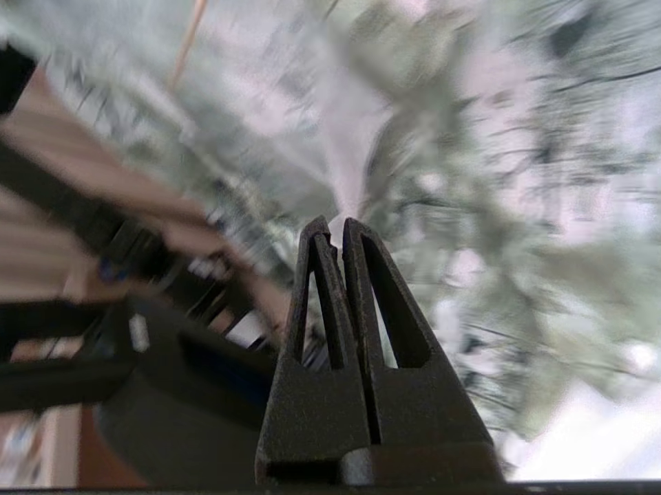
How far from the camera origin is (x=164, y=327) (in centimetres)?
40.0

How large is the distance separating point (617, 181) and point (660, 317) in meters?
0.081

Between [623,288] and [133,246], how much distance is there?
59.3 centimetres

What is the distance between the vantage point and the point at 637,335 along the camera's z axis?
257 millimetres

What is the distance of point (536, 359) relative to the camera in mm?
293

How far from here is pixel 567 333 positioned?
0.280 metres

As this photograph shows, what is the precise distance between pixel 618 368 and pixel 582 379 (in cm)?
2.1

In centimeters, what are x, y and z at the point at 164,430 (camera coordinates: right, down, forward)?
(-13.0, 14.3, 33.9)

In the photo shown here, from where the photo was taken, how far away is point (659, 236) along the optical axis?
262 mm

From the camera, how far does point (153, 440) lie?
0.338 metres

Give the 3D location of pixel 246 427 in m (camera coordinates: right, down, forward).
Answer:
(-0.071, 0.151, 0.369)

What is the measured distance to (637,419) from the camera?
0.845 ft

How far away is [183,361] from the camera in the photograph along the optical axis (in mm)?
383

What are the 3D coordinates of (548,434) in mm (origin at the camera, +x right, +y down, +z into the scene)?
(138, 119, 289)

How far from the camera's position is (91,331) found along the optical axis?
1.207 feet

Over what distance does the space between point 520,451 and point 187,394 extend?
24.7cm

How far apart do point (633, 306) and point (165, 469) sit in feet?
1.144

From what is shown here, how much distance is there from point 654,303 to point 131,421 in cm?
35.4
